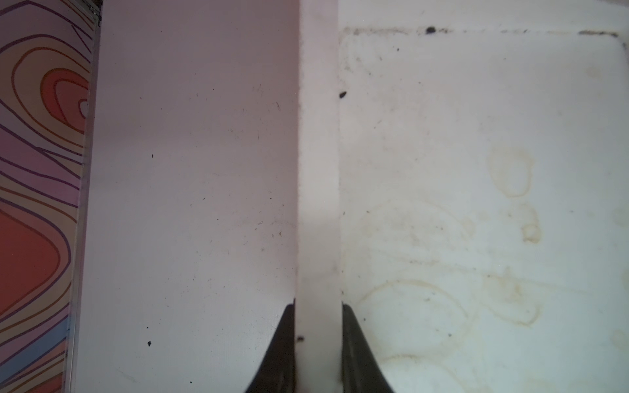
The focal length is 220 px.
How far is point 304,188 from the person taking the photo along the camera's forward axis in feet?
0.238

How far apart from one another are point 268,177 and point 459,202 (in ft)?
0.926

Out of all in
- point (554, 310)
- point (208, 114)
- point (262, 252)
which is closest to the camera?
point (554, 310)

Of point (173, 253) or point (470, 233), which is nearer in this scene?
point (470, 233)

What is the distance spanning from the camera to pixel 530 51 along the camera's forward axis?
11.9 cm

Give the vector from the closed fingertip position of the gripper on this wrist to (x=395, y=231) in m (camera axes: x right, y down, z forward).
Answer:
(0.043, -0.032, 0.021)

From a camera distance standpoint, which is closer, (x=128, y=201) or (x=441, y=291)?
(x=441, y=291)

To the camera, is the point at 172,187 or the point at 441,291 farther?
the point at 172,187

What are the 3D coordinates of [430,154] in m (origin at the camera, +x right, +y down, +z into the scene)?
(0.062, -0.020, 0.118)

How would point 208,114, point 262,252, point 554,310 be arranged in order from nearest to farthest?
point 554,310
point 262,252
point 208,114

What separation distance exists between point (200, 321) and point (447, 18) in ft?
1.348

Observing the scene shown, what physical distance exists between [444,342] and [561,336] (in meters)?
0.059

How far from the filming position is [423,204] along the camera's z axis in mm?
117

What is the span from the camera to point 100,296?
0.331 metres

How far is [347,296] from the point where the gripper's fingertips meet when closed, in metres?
0.025

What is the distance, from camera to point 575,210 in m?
0.115

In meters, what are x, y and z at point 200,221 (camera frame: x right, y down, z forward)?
(-0.178, 0.039, 0.342)

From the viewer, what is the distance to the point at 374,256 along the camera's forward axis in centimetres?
11.6

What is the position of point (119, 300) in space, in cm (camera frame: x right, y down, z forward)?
(-29.4, 15.0, 32.9)

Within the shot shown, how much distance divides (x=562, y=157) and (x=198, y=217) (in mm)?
391

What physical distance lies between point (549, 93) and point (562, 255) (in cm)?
8.0

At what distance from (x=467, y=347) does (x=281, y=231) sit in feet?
0.869

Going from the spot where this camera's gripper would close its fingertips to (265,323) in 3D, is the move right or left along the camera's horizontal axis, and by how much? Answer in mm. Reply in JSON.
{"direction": "left", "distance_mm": 74}

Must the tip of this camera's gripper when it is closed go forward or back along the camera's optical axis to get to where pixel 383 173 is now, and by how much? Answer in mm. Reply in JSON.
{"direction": "forward", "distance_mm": 24}

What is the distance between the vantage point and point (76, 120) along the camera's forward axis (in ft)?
1.287

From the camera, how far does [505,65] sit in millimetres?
119

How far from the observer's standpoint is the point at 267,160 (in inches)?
14.00
